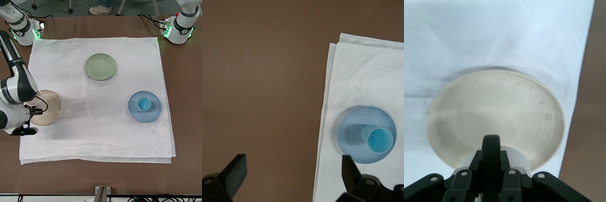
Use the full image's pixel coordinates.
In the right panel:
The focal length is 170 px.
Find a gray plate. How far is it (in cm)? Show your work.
Pixel: (506, 110)
Edge pixels: (426, 118), (564, 119)
Size in the image = √((564 - 426)² + (119 - 118)²) = 138 px
Physical size ≈ 23.3 cm
Distance = focal length · physical size / size in the image = 170 · 23.3 / 138 = 28.7 cm
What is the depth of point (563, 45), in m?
0.244
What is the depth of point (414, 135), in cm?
31.5
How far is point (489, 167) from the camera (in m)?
0.132
